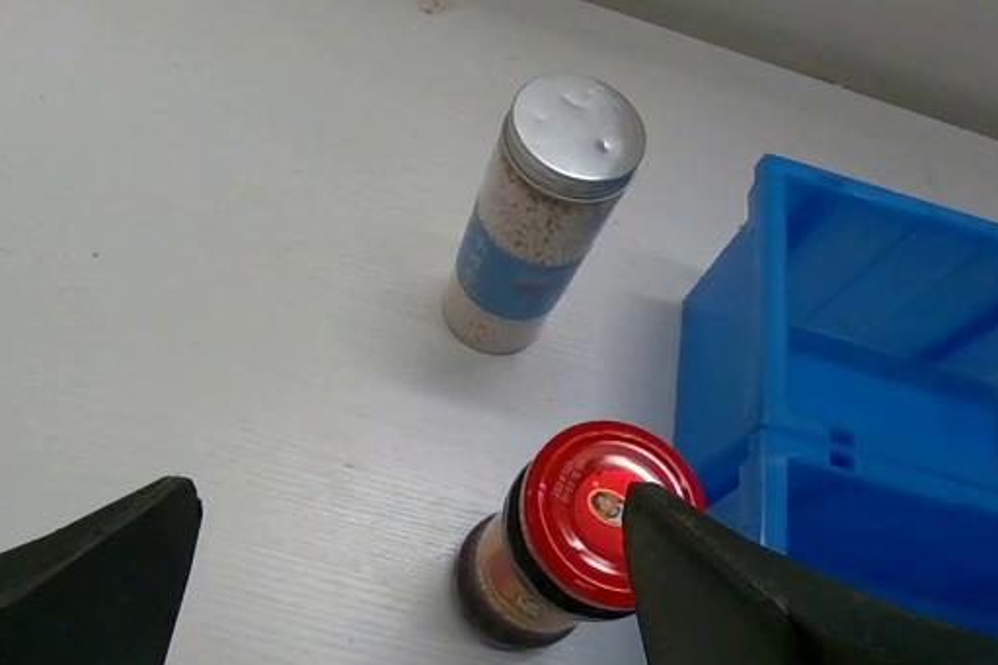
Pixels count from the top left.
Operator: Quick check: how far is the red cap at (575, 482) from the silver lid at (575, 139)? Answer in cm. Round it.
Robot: 14 cm.
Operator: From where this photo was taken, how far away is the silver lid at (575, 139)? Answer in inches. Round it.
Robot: 12 in.
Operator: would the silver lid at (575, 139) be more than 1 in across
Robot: Yes.
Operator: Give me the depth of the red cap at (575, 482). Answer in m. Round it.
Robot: 0.26 m.
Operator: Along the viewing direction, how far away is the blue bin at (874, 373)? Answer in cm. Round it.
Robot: 47 cm.
